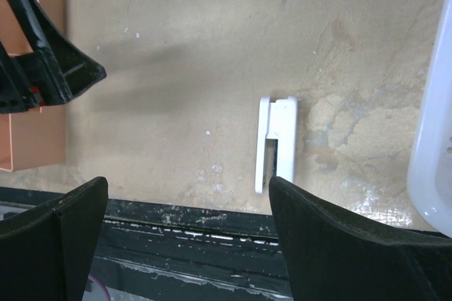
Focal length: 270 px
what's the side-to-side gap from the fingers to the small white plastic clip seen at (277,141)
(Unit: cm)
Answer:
9.1cm to the right
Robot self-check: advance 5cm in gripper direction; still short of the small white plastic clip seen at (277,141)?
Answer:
yes
